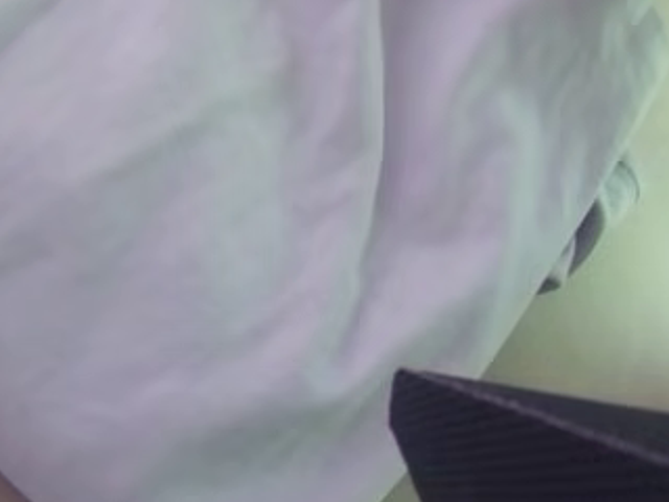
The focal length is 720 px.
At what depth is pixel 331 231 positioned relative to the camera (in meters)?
0.206

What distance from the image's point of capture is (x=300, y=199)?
0.203m

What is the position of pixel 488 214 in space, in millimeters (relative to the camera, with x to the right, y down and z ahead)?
(49, -11, 226)

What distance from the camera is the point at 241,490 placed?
0.604 ft

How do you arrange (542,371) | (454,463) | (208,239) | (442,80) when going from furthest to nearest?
(542,371) → (442,80) → (208,239) → (454,463)

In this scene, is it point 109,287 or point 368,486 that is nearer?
point 109,287

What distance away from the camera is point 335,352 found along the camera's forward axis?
19.9 centimetres

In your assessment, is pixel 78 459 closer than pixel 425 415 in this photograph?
No

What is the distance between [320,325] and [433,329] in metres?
0.037

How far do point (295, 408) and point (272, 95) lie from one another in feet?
0.293

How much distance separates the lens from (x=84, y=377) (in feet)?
0.561

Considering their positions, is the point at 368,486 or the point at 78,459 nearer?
the point at 78,459

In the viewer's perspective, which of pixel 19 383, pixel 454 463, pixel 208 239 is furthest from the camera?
pixel 208 239

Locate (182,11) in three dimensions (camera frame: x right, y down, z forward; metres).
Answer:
(-0.042, -0.069, 0.197)

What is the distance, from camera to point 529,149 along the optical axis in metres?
0.234

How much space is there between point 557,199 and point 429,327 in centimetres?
6.9

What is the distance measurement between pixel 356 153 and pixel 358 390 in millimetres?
69

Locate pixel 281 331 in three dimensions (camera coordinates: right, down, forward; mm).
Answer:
(-14, 22, 193)

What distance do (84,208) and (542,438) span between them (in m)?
0.136

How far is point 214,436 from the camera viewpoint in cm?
18.1

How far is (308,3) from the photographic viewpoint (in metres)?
0.215

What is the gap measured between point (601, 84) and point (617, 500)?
0.217m

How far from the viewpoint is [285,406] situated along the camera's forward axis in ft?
0.625
